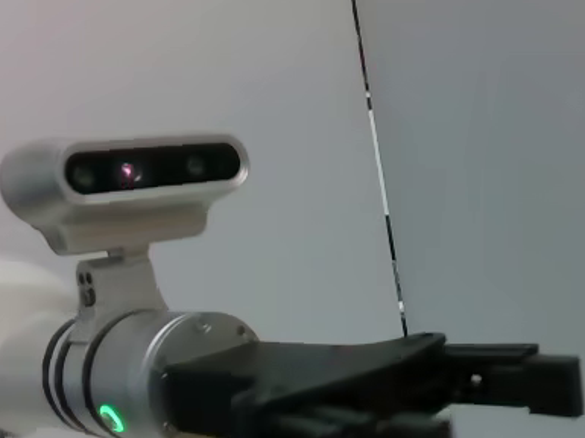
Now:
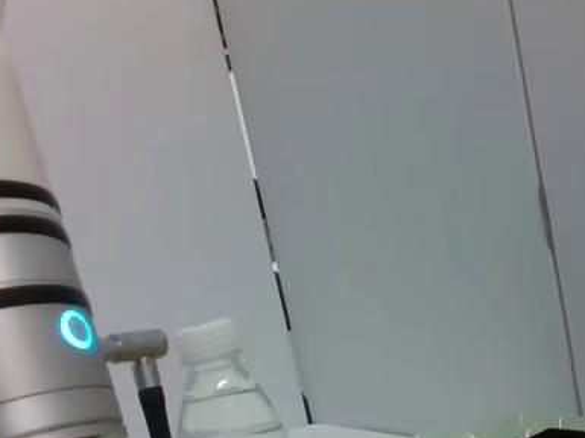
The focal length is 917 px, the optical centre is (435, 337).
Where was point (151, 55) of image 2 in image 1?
[297, 97]
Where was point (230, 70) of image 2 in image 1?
[370, 110]
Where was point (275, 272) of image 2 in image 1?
[401, 312]
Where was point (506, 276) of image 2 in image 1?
out of view
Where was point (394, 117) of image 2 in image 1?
[533, 163]
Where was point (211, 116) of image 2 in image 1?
[350, 157]
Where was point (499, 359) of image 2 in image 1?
out of view
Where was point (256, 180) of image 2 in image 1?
[387, 217]
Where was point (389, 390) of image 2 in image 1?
[511, 436]
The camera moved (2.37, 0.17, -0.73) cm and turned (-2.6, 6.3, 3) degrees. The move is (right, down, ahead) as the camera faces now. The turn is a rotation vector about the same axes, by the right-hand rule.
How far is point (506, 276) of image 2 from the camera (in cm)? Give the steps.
Same point in image 1: out of view, so can't triangulate
Depth ≈ 73.1 cm
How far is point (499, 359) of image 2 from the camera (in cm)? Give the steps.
Same point in image 1: out of view, so can't triangulate
Depth ≈ 76.3 cm
